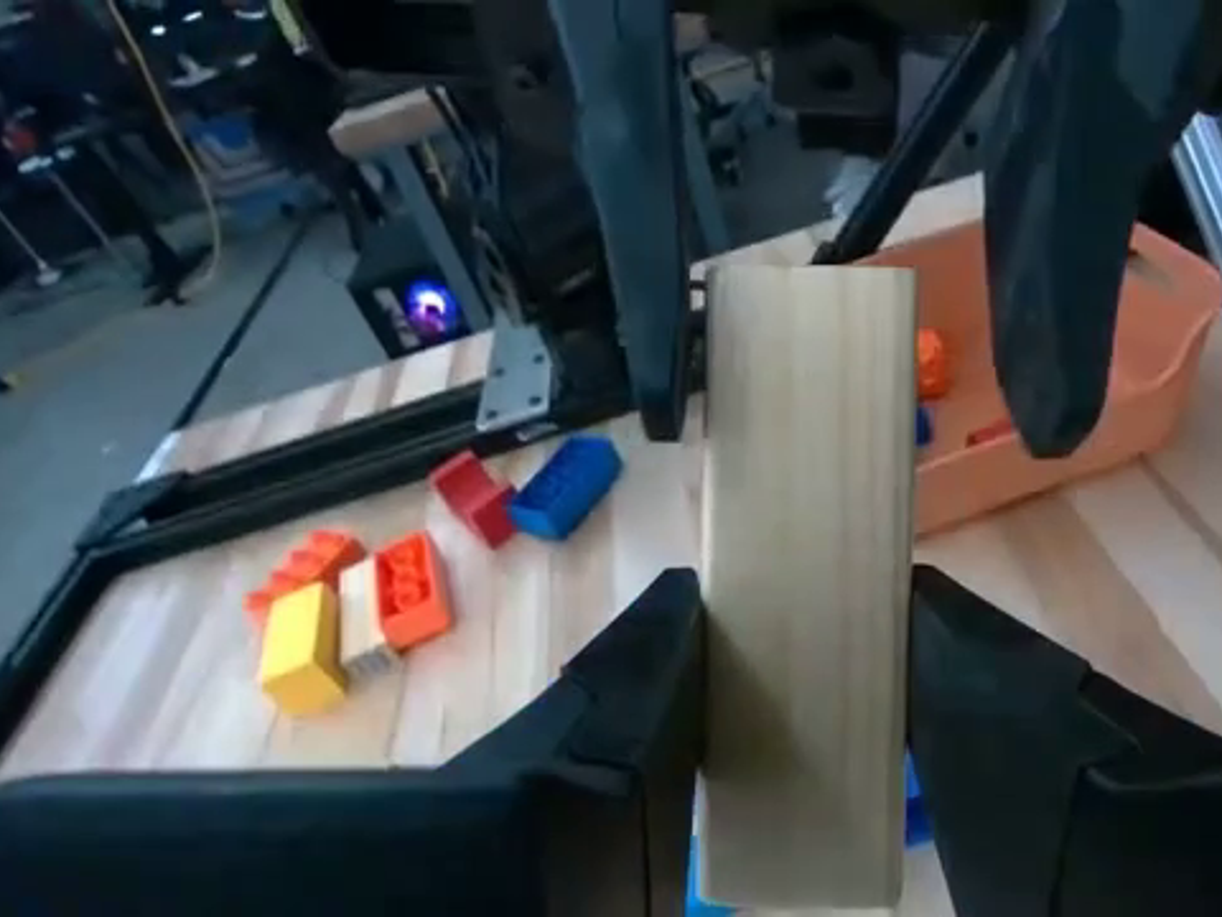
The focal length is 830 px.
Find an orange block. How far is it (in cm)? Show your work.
Position in the image: (413, 597)
Endpoints: (377, 599), (447, 583)
Size in the image = sqrt((447 - 377)**2 + (599 - 583)**2) = 72 px
Actual size ~ 3.9 cm
Depth = focal length * actual size / size in the image = 830 * 3.9 / 72 = 45.0 cm
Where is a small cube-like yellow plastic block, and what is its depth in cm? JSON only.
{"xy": [367, 658], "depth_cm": 41.7}
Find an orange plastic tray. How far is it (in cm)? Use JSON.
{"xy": [978, 475], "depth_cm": 37.2}
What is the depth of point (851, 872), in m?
0.097
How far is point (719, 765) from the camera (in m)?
0.097
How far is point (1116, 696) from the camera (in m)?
0.069
